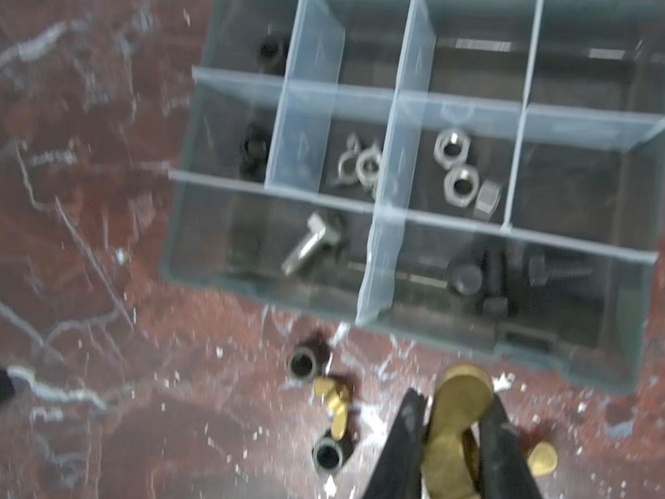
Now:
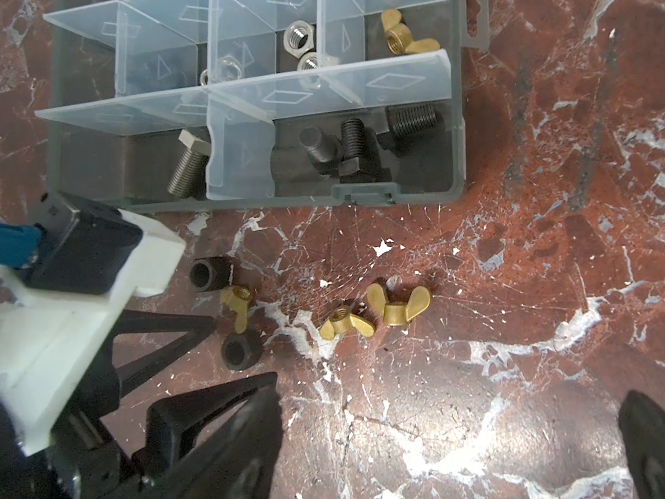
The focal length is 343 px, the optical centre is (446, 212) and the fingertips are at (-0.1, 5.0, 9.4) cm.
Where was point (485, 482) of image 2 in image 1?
out of view
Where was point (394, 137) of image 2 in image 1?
[545, 286]
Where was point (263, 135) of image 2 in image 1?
[396, 239]
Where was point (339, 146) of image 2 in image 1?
[481, 279]
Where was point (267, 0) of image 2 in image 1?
[437, 115]
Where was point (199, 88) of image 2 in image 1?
[364, 204]
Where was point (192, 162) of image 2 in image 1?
[314, 248]
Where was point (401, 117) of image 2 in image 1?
[558, 268]
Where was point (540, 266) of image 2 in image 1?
out of view
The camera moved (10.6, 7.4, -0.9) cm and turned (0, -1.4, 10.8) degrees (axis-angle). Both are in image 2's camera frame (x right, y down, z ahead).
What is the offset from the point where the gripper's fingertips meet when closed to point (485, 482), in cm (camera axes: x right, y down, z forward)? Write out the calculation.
Same point in image 1: out of view, so can't triangulate
Depth by eye: about 21.4 cm
Right of the camera: about 2.5 cm
Down from the camera: about 15.8 cm
Offset = (right, down, depth) - fingertips = (2.5, 15.8, 21.4) - (-0.1, 5.0, 9.4) = (2.6, 10.8, 12.0) cm
Between the fingers? no
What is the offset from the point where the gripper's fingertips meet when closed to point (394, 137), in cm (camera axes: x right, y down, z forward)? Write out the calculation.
Same point in image 1: (545, 286)
Lens distortion: small
With the camera's turn undone = (545, 286) rotated by (0, 1.4, -10.8) degrees = (566, 266)
Disparity in x = 566 - 394 = 172 px
Pixels from centre = 566 - 446 = 120 px
Depth = (focal length * move right - pixels from centre * move ahead) / disparity = (343 * 10.6 - 120 * (-0.9)) / 172 = (3635.8 - (-108)) / 172 = 3743.8 / 172 = 21.8 cm
Right of the camera: about -3.3 cm
Down from the camera: about -4.4 cm
Offset = (right, down, depth) - fingertips = (-3.3, -4.4, 21.8) - (-0.1, 5.0, 9.4) = (-3.2, -9.4, 12.4) cm
Between the fingers? no
